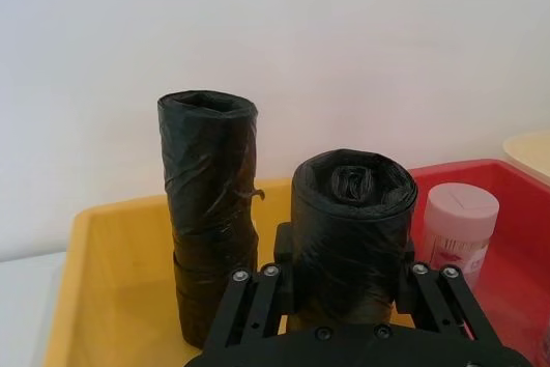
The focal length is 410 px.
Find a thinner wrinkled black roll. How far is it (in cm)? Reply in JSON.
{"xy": [208, 223], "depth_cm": 23.4}
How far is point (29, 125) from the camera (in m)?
0.308
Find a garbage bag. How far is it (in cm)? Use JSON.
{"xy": [352, 227], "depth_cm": 13.8}
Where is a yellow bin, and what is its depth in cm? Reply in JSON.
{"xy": [98, 297], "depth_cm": 27.8}
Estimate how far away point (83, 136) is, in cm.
32.6
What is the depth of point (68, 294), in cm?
23.5
